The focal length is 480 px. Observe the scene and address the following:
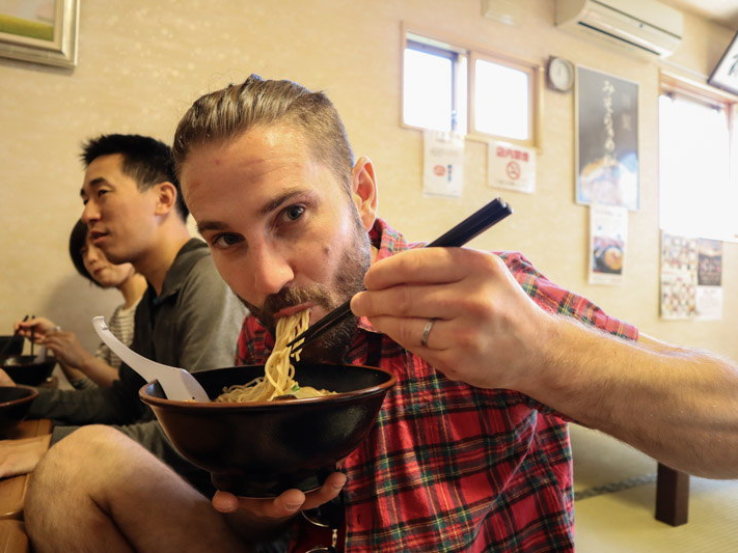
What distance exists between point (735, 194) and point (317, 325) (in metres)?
6.49

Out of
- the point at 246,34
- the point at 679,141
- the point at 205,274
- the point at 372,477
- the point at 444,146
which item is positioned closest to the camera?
the point at 372,477

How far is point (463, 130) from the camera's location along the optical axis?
13.3 feet

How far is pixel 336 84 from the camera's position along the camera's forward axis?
11.7 feet

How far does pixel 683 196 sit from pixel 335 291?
5590 mm

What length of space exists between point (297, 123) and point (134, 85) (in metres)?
2.42

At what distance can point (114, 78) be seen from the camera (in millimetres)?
2942

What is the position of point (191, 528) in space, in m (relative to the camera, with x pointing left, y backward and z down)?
(0.41, -1.12, 0.59)

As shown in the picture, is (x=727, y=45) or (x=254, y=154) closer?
(x=254, y=154)

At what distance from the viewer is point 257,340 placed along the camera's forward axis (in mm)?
1360

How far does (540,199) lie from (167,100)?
3.16 meters

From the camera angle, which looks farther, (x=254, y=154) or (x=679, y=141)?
(x=679, y=141)

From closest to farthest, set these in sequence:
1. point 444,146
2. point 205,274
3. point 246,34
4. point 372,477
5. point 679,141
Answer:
point 372,477 → point 205,274 → point 246,34 → point 444,146 → point 679,141

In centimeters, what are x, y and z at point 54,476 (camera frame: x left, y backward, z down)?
(73, -112, 47)

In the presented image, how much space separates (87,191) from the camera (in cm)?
226

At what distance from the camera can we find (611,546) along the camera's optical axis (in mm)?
2302

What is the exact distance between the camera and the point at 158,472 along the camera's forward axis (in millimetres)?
1188

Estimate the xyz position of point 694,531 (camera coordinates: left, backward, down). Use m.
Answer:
(-1.69, -2.48, 1.32)

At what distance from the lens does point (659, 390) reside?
788mm

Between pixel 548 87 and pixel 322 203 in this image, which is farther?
pixel 548 87

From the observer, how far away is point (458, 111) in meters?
4.11

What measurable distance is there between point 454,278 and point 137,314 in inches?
78.0

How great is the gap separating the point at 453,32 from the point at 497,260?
3.91 meters
